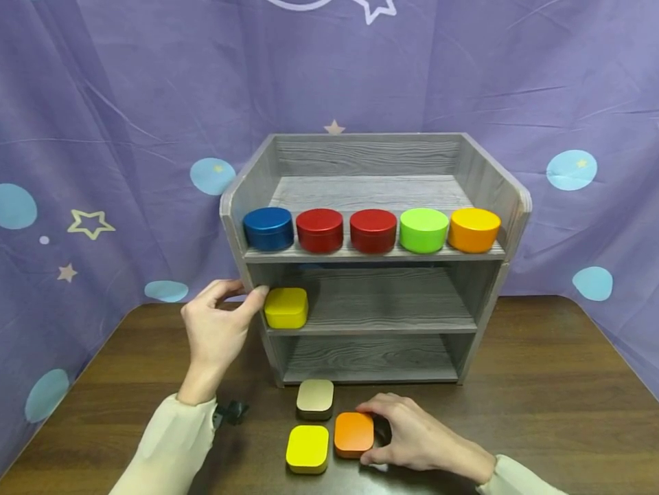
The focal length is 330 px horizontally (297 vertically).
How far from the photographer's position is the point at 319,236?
368 mm

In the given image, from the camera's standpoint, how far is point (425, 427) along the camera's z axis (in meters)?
0.410

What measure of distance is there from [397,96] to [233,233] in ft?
1.205

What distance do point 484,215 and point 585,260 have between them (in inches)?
17.01

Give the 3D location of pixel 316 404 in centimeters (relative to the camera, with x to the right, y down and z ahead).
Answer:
(-1.9, 26.6, 50.3)

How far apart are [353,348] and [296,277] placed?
0.600ft

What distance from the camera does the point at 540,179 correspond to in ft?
1.796

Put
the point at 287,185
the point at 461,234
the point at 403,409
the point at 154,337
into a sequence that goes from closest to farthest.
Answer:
the point at 461,234 → the point at 403,409 → the point at 287,185 → the point at 154,337

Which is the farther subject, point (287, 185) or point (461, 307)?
point (287, 185)

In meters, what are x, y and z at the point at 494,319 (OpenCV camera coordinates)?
(0.355, 0.172, 0.679)

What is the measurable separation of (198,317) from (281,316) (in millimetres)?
102

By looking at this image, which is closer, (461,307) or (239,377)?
(461,307)

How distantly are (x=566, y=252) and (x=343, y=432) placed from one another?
54.5 cm

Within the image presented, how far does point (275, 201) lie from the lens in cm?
49.5

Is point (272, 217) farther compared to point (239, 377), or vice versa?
point (239, 377)

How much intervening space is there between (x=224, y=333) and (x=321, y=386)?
226 millimetres

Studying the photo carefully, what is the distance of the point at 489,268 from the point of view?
0.402 meters

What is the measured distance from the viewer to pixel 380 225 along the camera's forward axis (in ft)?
1.185

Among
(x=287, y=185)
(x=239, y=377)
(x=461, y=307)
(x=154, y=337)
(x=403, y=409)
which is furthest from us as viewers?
(x=154, y=337)

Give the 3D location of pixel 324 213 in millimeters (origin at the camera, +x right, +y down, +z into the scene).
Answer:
(-5, -43, 377)

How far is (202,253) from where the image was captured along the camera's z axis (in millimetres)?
686

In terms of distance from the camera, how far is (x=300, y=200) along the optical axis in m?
0.496

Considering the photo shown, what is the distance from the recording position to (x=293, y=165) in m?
0.567
